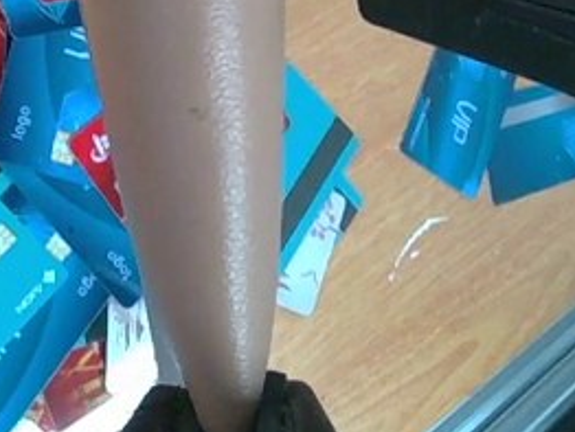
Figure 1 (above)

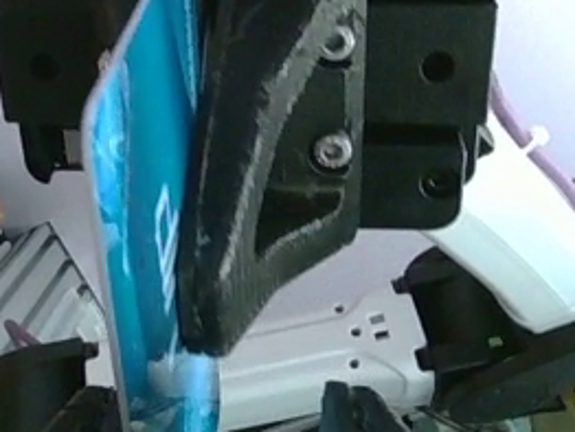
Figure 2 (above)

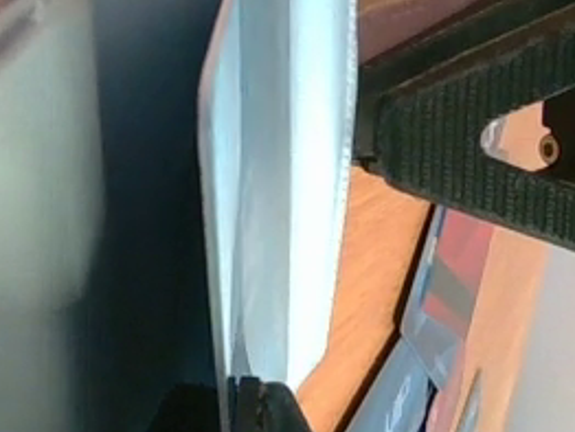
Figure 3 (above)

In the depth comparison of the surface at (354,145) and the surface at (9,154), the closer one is the surface at (9,154).
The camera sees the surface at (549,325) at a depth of 78.4 cm.
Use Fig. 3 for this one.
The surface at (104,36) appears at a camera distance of 7.3 cm.
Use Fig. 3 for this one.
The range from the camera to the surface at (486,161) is 13.7 cm.
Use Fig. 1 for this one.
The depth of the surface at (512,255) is 44.5 cm.
